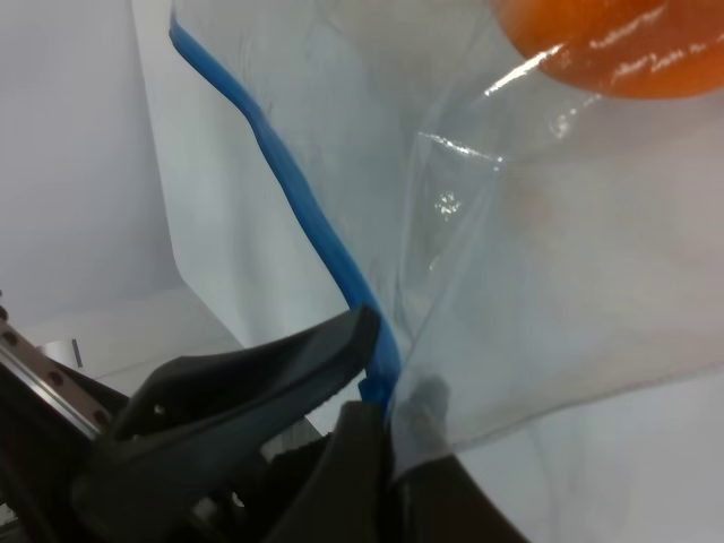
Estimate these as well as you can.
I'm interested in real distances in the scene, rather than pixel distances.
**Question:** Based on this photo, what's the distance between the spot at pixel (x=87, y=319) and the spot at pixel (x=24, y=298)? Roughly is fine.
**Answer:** About 11 centimeters, straight-line.

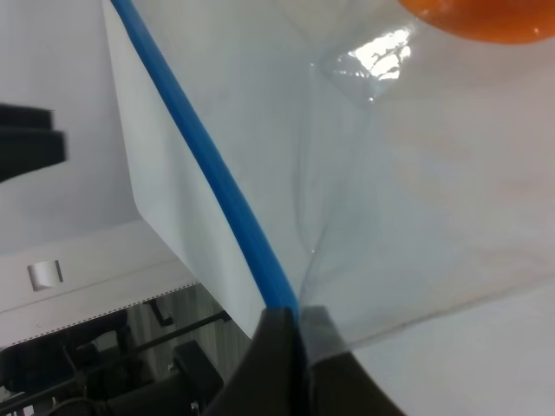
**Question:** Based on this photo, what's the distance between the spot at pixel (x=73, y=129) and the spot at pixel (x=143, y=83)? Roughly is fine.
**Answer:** About 19 centimeters, straight-line.

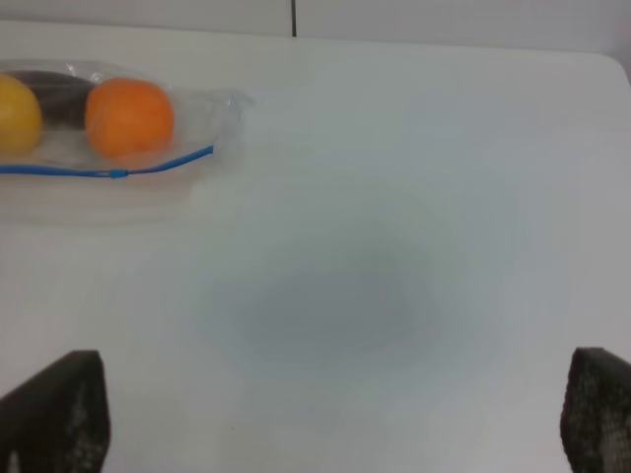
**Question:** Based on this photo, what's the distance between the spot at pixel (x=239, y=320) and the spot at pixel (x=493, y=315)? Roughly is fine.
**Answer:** About 17 centimeters, straight-line.

